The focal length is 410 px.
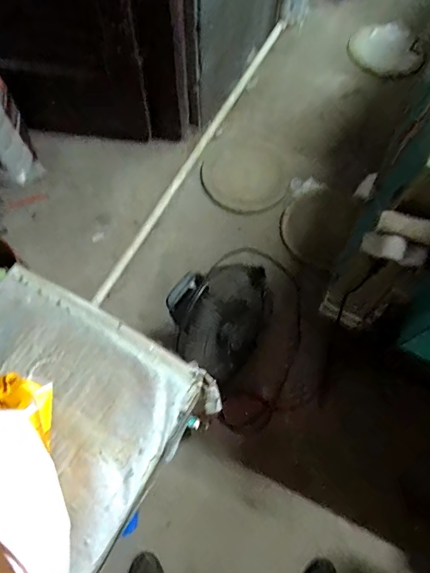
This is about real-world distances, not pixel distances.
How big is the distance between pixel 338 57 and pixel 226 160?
2.279 feet

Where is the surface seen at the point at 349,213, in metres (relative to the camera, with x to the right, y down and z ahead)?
(0.427, -0.233, 1.306)

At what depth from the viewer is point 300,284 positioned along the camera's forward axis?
126.0 cm

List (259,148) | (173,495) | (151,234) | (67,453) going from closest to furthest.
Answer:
(67,453)
(173,495)
(151,234)
(259,148)

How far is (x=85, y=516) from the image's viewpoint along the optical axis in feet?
1.856

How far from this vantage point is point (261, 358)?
1.165 metres

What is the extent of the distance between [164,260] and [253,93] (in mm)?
785

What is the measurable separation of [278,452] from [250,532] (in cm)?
20.4

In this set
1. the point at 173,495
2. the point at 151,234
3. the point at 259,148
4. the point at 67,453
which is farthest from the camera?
the point at 259,148

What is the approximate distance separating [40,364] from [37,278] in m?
0.157

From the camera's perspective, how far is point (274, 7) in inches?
60.54

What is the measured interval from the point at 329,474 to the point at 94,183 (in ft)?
3.618

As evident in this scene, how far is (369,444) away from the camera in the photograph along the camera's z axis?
1.053 metres

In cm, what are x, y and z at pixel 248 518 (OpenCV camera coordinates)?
(8.6, 59.5, 105.5)

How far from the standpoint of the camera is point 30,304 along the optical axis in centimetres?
68.1

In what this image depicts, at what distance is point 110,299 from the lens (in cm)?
123.0

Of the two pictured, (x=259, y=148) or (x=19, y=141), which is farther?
(x=259, y=148)

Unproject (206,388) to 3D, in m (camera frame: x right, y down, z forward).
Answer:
(-0.014, 0.163, 0.655)

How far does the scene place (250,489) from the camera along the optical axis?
3.555 ft

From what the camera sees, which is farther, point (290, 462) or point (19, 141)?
point (19, 141)

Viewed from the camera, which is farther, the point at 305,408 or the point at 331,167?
the point at 331,167

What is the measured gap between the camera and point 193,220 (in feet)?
4.364

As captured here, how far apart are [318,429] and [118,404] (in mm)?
668
